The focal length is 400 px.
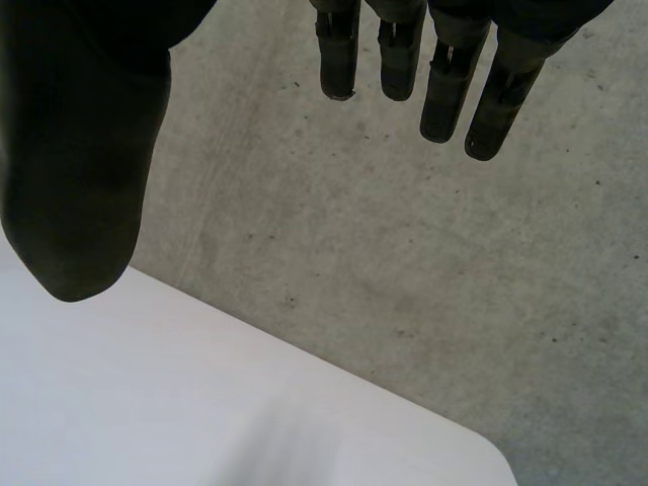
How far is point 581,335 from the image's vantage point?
649mm

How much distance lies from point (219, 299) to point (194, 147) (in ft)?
0.913

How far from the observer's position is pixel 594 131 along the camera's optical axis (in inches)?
23.76

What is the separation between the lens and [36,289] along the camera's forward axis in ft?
1.891

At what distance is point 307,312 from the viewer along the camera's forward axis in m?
0.718

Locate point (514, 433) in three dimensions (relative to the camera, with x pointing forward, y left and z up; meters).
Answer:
(0.691, -0.340, -0.340)

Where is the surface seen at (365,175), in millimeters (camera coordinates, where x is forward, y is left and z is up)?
(665, -74, 107)

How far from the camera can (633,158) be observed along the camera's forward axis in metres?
0.601

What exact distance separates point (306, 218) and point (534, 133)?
387mm

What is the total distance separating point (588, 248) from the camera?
0.628 m

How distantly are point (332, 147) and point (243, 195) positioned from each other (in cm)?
17.8

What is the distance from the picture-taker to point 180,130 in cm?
70.4

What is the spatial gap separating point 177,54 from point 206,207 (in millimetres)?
267

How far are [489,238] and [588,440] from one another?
39.0cm

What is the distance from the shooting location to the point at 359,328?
70.7 cm

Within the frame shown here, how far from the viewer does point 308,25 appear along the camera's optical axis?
0.644m

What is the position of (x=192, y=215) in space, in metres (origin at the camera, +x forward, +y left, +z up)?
(0.725, 0.232, 0.045)

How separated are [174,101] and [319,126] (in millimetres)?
262
